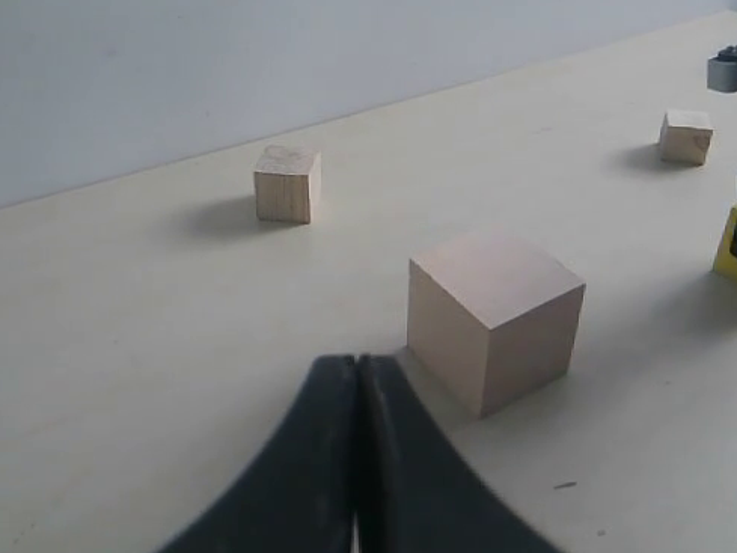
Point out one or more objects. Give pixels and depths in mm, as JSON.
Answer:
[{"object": "largest pale wood cube", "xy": [495, 320], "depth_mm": 439}, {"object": "smaller pale wood cube", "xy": [287, 184], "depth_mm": 632}, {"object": "tiny pale cube", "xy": [686, 136], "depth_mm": 720}]

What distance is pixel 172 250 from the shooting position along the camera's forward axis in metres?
0.627

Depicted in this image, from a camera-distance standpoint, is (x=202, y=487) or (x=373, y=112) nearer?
(x=202, y=487)

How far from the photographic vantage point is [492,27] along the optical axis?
2.809 feet

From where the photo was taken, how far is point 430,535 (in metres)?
0.072

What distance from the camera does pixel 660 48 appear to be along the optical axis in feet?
3.148

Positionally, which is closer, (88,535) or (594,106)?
(88,535)

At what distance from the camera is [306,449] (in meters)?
0.088

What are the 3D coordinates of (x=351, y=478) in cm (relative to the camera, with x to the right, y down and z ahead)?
(-0.2, 2.6, 9.7)

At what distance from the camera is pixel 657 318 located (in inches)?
21.94

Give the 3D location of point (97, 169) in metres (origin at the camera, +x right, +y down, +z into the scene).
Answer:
(-0.260, -0.103, 0.704)

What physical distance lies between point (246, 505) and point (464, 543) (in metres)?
0.022

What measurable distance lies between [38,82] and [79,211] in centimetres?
11.9

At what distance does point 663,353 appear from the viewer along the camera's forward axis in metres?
0.528

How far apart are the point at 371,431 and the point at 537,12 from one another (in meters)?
0.879

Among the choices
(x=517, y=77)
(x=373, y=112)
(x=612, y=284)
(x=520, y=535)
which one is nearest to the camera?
(x=520, y=535)

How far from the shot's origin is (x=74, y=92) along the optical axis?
65.1 cm

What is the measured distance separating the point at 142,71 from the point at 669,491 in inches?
21.38
